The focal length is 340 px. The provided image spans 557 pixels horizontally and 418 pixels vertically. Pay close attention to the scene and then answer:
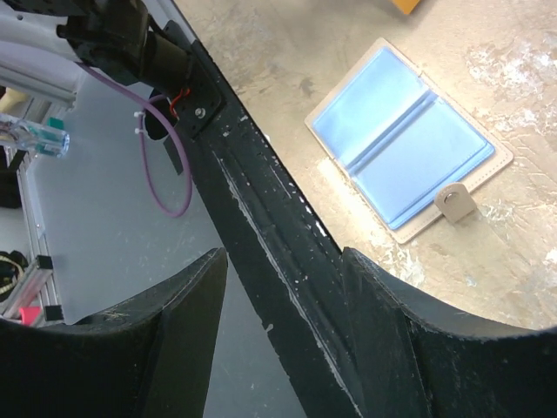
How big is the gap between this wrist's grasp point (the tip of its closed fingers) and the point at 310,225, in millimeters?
184

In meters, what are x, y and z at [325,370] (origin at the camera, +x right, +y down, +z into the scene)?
(0.036, 0.138, 0.300)

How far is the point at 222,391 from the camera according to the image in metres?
0.366

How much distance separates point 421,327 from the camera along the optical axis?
0.066 m

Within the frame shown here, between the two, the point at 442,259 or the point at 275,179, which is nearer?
the point at 442,259

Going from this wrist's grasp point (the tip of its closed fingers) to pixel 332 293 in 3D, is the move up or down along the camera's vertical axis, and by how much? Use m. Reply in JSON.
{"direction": "down", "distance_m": 0.054}

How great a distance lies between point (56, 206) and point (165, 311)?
2.392ft

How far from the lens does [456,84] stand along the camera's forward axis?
26.9cm

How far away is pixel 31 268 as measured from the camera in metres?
0.644

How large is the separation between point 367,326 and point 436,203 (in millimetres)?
157

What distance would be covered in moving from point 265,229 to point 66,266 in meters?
0.462

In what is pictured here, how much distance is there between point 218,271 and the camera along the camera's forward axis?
0.130 metres

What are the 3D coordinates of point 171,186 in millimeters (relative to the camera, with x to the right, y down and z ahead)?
(-154, -37, 461)

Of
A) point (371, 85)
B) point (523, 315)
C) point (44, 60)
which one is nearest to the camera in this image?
point (523, 315)

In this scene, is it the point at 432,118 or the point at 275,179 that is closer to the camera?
the point at 432,118

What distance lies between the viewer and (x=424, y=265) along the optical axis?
10.59 inches

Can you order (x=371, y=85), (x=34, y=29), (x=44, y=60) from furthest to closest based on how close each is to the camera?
(x=44, y=60) → (x=34, y=29) → (x=371, y=85)

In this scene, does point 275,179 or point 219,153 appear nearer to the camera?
point 275,179

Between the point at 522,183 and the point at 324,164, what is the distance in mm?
163

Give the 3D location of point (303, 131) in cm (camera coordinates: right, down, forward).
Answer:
(1.8, -8.4, 35.1)

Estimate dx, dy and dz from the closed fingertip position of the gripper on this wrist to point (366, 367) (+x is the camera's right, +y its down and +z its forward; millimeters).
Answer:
(26, 28, -46)

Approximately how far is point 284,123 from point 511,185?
0.220 meters

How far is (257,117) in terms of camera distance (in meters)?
0.391

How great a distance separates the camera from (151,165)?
1.613 feet

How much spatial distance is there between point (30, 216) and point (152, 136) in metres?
0.450

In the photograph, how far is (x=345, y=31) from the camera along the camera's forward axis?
334 mm

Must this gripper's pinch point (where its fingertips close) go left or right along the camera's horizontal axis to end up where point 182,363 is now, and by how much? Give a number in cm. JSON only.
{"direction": "left", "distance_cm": 2.5}
